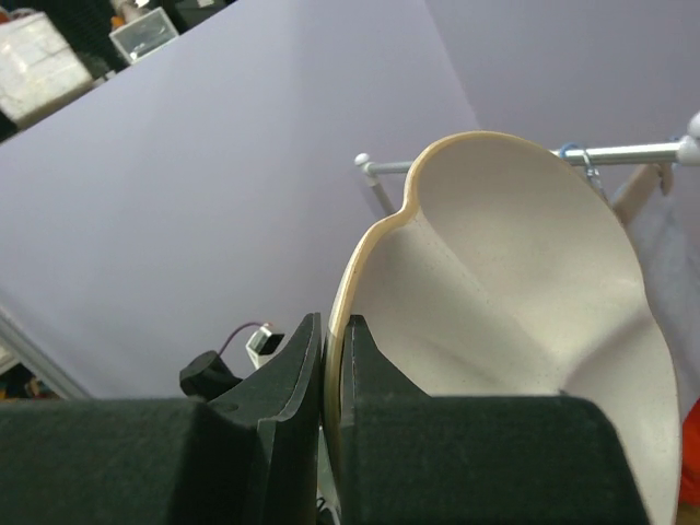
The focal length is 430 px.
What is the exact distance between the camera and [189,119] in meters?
0.809

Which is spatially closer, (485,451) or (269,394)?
(485,451)

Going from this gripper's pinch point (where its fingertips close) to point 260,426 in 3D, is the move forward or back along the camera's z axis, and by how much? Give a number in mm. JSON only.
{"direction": "back", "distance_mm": 108}

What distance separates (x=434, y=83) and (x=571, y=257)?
0.796m

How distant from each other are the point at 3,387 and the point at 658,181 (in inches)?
108.49

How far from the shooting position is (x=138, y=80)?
2.524 ft

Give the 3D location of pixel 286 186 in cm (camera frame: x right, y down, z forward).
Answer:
(-13.9, -16.2, 89.1)

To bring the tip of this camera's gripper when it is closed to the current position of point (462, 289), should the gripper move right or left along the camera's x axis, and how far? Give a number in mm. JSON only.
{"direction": "right", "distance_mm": 57}

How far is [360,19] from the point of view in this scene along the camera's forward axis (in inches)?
33.08

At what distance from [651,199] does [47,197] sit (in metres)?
0.946

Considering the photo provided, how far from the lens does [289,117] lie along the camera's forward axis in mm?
856

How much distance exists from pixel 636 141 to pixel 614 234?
533 mm

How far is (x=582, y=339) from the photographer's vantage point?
0.719ft

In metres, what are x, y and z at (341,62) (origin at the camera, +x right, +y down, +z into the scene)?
(-0.022, -0.403, 0.854)

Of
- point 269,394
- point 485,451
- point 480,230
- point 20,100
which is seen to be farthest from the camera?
point 20,100

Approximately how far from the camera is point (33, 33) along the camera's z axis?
160.1cm

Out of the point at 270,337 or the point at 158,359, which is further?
the point at 158,359

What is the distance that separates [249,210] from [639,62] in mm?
690

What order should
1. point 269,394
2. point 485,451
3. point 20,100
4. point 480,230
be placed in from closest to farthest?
1. point 485,451
2. point 269,394
3. point 480,230
4. point 20,100

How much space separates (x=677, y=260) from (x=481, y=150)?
0.462 m

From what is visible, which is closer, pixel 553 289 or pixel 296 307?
pixel 553 289

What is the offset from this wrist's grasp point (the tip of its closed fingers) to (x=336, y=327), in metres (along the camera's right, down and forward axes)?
(0.001, -0.002, -0.027)

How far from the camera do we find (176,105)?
2.613 feet

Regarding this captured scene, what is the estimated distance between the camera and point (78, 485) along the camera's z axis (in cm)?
3.0

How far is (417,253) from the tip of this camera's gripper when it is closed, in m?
0.056

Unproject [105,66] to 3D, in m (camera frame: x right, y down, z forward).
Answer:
(-1.333, -1.070, 2.287)

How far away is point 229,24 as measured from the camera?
2.574 feet
